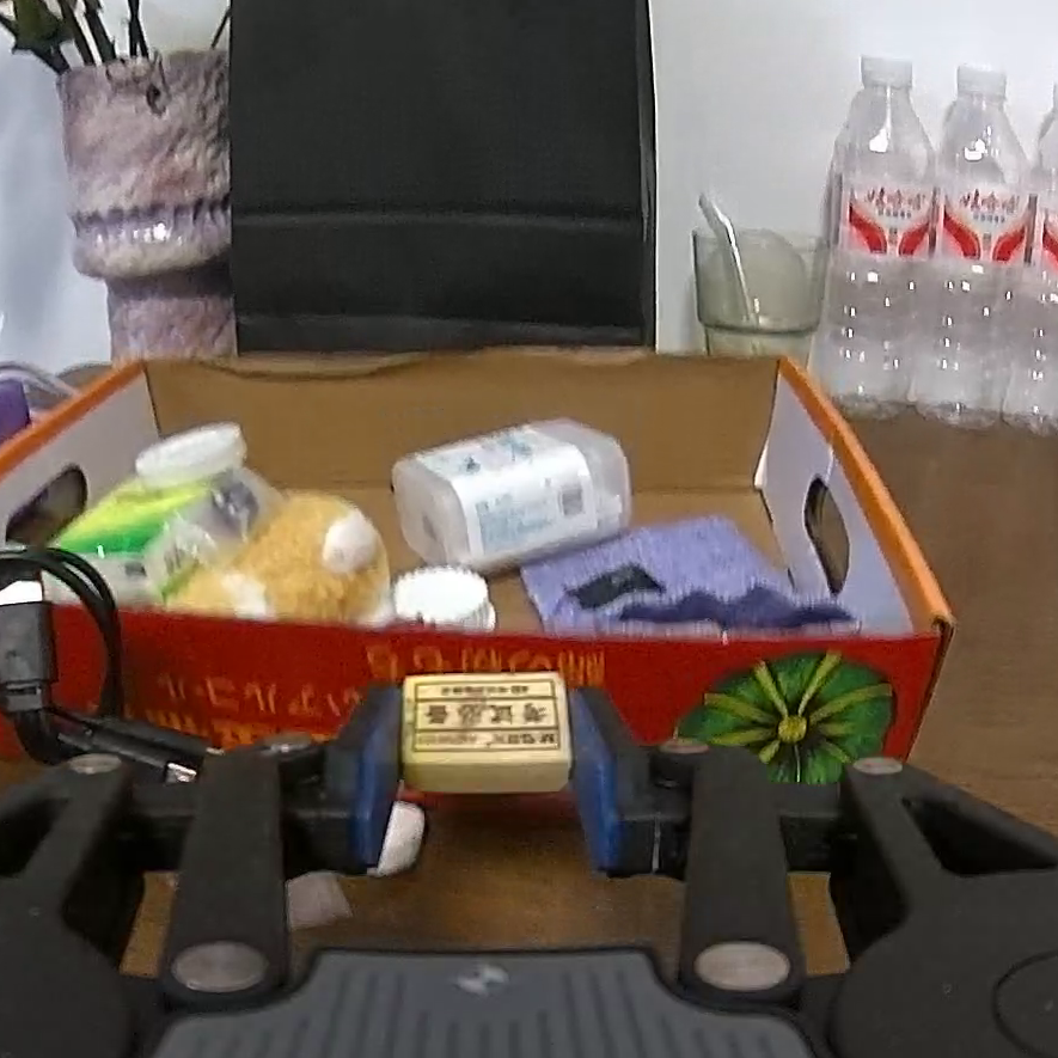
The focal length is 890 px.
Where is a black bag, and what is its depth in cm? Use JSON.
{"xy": [438, 79], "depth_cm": 45.6}
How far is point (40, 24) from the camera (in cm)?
48.2
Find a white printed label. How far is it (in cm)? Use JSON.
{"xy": [525, 489], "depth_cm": 34.3}
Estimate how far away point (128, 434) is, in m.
0.417
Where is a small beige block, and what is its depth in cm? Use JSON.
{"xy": [497, 732], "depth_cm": 12.4}
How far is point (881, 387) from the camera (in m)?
0.519
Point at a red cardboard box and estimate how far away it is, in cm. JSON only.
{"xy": [744, 440], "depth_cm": 41.2}
